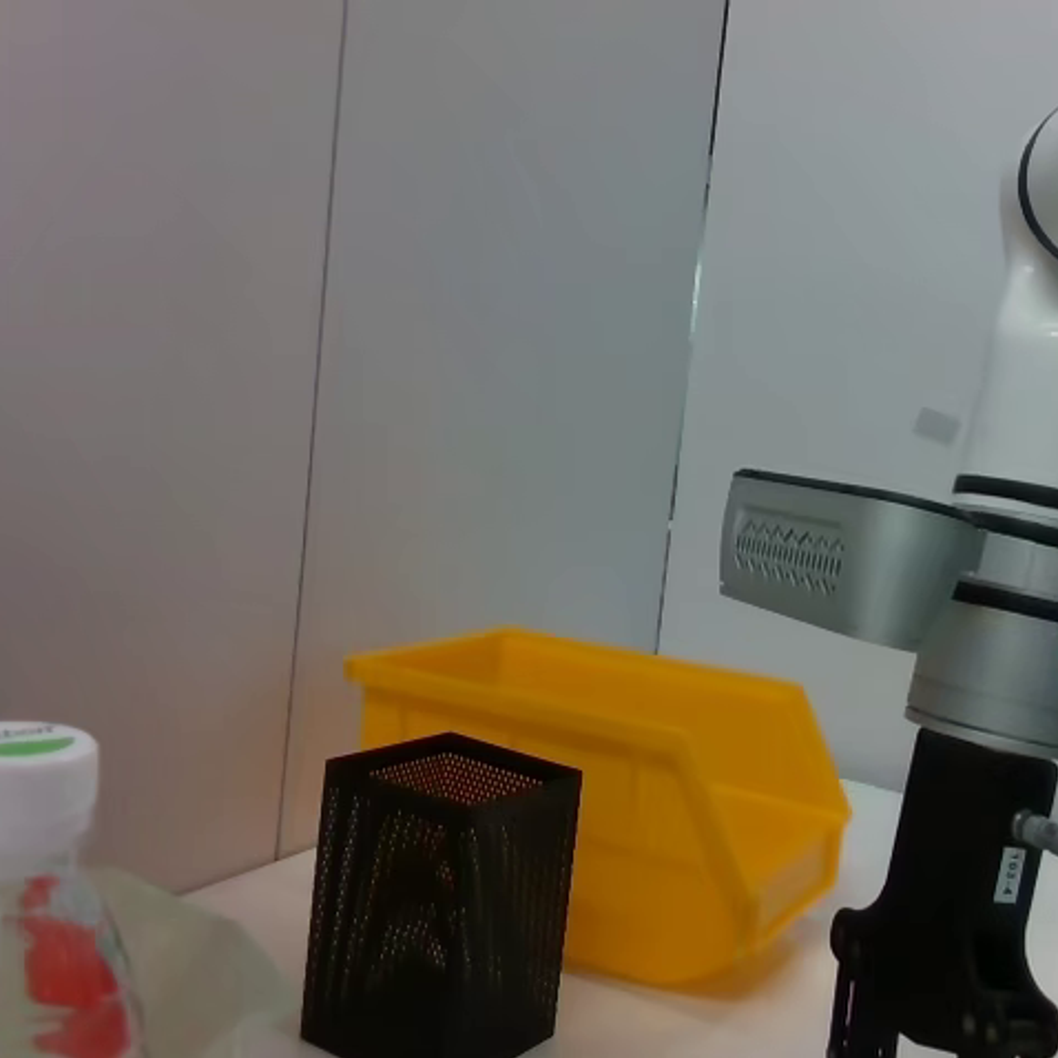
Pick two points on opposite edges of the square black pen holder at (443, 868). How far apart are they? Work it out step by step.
True size ~ 9.5 cm
Opposite edges: (315, 889), (564, 915)
Size in pixels = sqrt((564 - 315)**2 + (915 - 889)**2) = 250 px
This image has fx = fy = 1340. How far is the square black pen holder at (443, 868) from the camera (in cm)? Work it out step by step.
Depth = focal length * true size / size in pixels = 1340 * 9.5 / 250 = 50.9 cm
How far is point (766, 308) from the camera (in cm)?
101.8
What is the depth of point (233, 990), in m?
0.458
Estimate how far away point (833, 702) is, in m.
1.018
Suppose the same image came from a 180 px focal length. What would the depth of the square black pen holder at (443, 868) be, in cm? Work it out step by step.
Depth = focal length * true size / size in pixels = 180 * 9.5 / 250 = 6.8 cm
